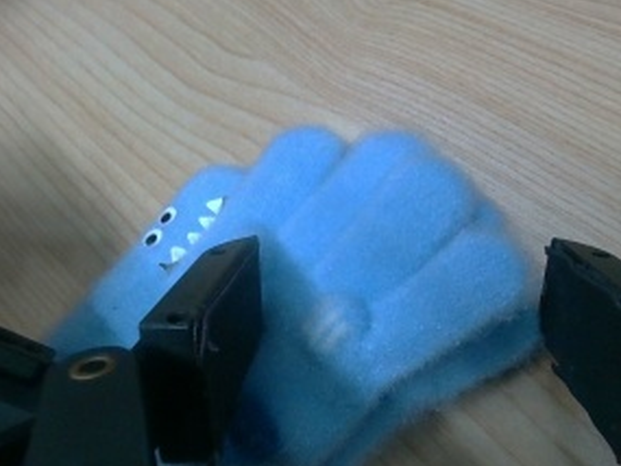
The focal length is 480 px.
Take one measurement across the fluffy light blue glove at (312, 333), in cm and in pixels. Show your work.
Physical span ≈ 7.5 cm
Opposite edges: (203, 173), (385, 439)
Apparent span = √((385 - 203)² + (439 - 173)²) = 322 px
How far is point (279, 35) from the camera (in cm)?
16.3
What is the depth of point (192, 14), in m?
0.177
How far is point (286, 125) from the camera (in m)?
0.145
